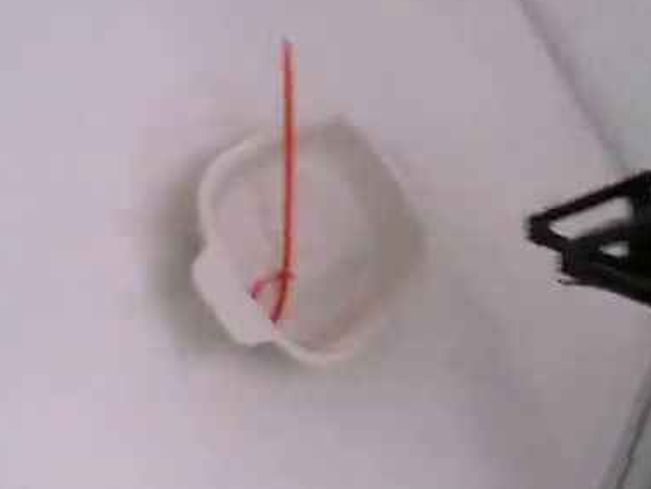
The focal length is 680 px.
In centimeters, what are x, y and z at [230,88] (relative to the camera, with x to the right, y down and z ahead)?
(-6.8, -11.1, 49.2)

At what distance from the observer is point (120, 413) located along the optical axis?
34.2cm

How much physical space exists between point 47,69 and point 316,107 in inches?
8.54

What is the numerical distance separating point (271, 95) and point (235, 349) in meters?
0.210

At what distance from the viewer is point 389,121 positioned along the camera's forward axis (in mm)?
608

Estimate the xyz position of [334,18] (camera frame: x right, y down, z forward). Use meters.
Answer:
(0.007, -0.199, 0.614)

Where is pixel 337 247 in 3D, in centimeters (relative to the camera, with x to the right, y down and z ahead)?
(0.9, 0.3, 49.5)

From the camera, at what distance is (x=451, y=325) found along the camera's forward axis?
55.5cm

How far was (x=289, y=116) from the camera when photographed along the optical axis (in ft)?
1.664

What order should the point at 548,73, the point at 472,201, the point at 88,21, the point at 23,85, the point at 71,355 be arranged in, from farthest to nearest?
the point at 548,73 → the point at 472,201 → the point at 88,21 → the point at 23,85 → the point at 71,355

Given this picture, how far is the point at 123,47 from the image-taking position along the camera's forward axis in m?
0.441

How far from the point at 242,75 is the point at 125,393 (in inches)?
10.26

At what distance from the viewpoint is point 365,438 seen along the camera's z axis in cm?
44.6

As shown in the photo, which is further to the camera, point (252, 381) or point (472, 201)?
point (472, 201)

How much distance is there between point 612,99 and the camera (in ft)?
2.968

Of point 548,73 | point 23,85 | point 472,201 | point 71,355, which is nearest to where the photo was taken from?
point 71,355

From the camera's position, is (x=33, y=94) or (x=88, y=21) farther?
(x=88, y=21)

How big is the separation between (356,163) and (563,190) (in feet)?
1.225

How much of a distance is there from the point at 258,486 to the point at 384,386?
0.436 feet

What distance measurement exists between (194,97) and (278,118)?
0.239 ft

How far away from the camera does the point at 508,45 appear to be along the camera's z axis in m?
0.842

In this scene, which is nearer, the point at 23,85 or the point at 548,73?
the point at 23,85

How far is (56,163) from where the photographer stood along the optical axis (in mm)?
376
